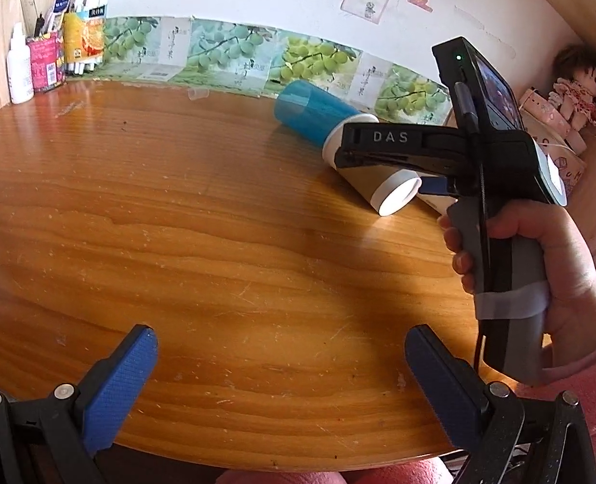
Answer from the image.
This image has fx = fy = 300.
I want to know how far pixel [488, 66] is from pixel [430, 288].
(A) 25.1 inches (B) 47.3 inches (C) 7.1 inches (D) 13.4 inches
(C)
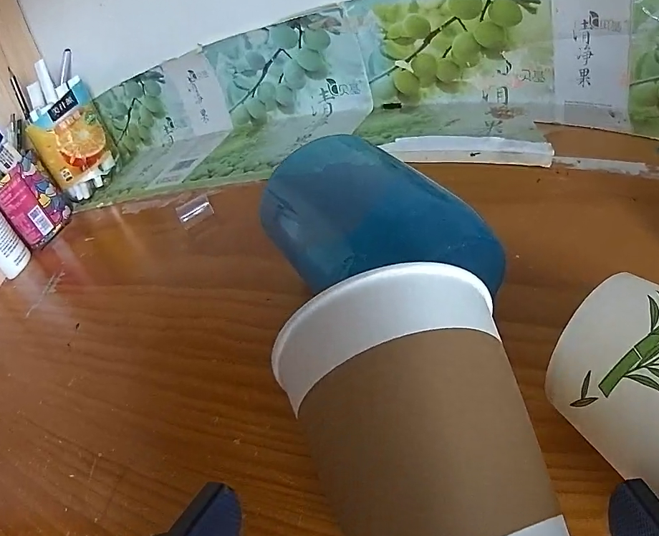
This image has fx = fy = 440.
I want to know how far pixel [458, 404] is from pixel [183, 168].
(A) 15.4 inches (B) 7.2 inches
(A)
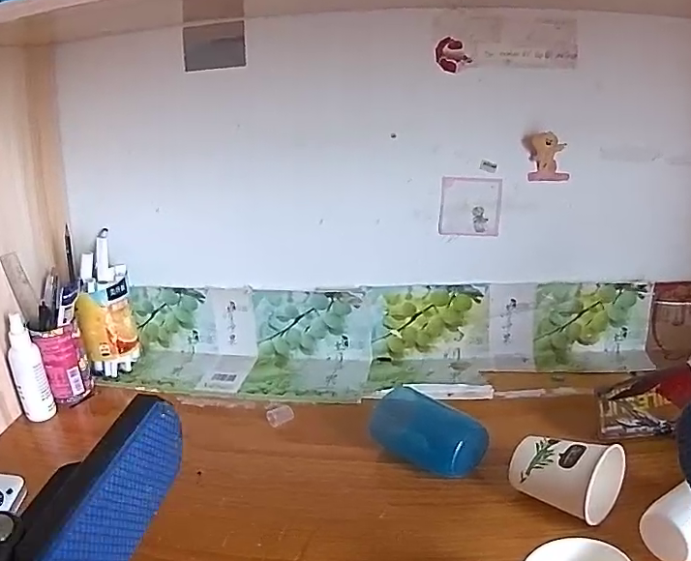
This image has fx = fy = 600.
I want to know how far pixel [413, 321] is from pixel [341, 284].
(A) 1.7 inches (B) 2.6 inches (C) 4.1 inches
(C)
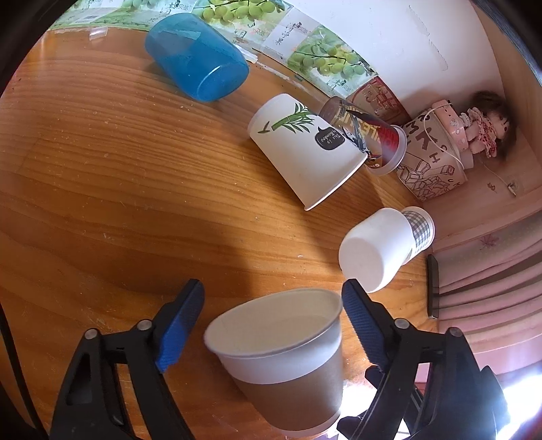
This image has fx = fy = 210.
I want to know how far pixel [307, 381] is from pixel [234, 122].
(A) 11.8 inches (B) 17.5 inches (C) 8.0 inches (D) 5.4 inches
(C)
